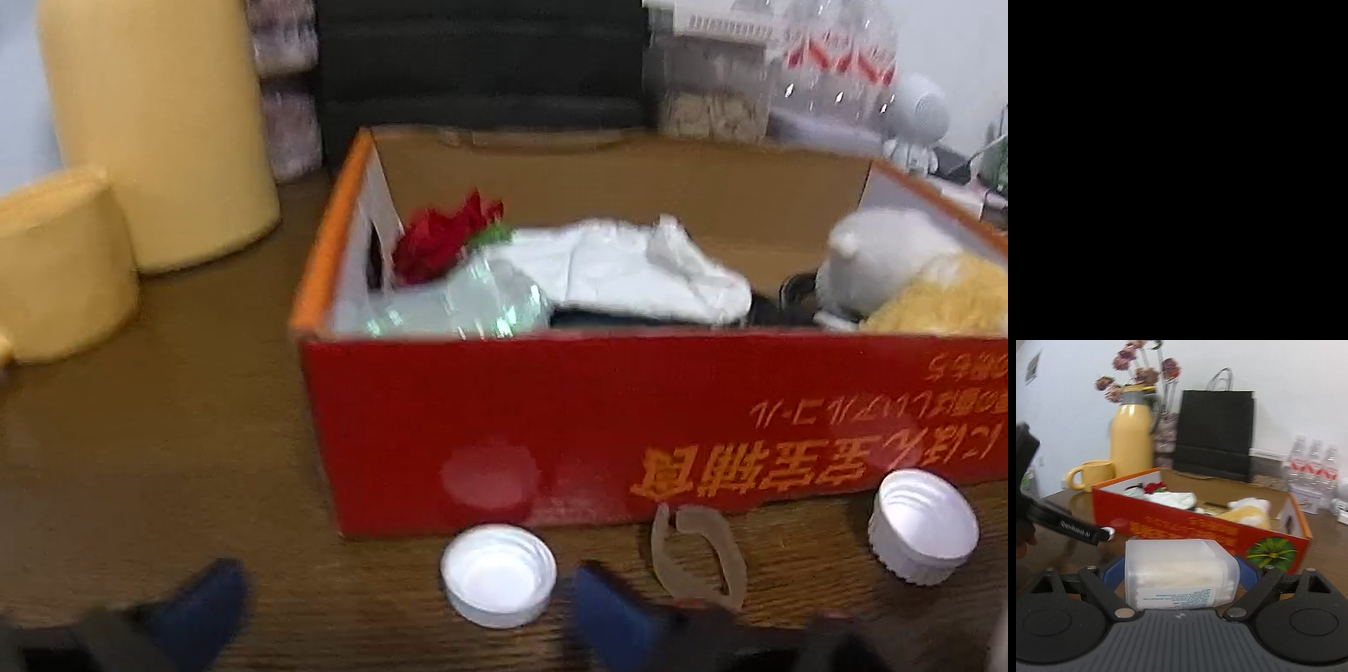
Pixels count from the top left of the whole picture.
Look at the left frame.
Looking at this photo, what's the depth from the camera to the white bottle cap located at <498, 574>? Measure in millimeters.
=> It's roughly 168 mm from the lens.
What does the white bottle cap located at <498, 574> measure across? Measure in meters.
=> About 0.031 m.
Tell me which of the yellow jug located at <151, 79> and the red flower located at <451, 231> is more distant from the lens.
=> The yellow jug is more distant.
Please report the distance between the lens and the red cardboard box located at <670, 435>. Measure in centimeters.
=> Somewhere near 16.3 cm.
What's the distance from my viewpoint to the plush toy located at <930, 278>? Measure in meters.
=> I'd estimate 0.180 m.
